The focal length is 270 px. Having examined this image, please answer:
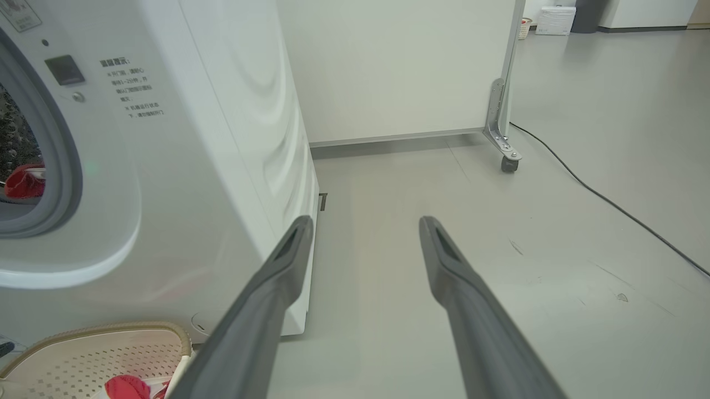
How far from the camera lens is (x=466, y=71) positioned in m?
0.788

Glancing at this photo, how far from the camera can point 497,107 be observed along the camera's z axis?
850 millimetres

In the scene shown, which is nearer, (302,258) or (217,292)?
(302,258)

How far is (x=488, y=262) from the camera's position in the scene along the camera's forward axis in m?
0.557

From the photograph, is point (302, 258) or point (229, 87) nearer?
point (302, 258)

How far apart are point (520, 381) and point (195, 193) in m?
0.283

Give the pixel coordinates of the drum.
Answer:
[23, 182]

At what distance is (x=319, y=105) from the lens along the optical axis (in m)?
0.834

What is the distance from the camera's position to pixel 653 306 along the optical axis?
43.9 centimetres

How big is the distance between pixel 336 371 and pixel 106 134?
42.4 centimetres

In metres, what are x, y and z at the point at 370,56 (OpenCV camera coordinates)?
(0.040, -0.386, 0.760)

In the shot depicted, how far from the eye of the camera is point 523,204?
0.691 m

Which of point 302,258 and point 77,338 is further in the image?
point 77,338

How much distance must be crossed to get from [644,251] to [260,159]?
0.763m

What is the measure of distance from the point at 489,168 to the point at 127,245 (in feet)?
2.854

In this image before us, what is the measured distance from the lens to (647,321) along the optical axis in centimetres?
41.9

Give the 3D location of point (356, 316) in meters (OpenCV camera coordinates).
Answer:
(0.002, 0.218, 0.491)

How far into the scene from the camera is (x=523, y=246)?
22.90 inches
